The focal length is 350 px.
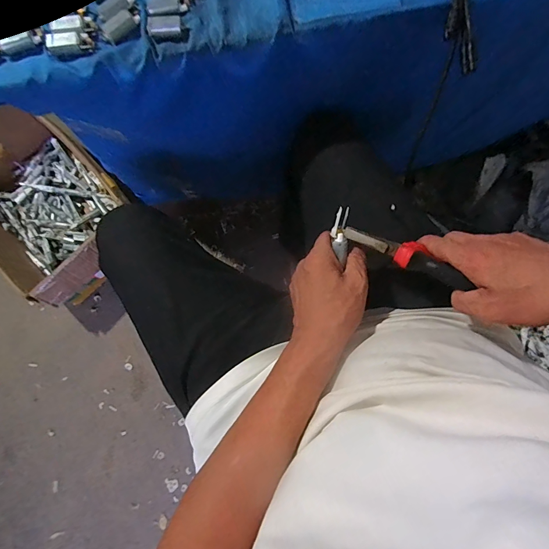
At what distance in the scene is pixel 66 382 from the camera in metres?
0.928

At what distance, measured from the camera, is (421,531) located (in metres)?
0.202

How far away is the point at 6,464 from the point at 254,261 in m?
0.828

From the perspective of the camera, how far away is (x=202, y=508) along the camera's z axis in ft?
0.883

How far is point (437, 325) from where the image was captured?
33.8cm

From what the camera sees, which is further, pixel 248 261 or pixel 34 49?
pixel 248 261

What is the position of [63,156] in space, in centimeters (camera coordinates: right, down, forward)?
(-59.6, -33.5, 99.8)

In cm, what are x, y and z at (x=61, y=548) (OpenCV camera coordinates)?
(-50.5, 64.8, 83.5)

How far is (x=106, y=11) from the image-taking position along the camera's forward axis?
1.223ft

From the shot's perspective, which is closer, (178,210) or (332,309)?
(332,309)

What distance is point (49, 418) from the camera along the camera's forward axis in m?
0.918

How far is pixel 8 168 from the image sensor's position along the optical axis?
957mm

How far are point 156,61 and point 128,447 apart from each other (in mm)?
882

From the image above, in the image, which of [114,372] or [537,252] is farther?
[114,372]

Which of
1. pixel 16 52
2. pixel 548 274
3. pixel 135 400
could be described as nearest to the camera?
pixel 548 274

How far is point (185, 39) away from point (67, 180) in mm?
786

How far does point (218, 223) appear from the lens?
100.7cm

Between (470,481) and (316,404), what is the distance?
124 mm

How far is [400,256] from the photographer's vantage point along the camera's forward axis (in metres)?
0.331

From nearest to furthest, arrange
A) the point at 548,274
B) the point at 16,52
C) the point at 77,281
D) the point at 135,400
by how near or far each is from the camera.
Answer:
the point at 548,274 → the point at 16,52 → the point at 77,281 → the point at 135,400

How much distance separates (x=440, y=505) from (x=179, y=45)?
460 millimetres

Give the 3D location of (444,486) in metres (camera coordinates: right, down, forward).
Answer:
(0.103, 0.128, 0.213)

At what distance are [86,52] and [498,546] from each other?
20.68 inches
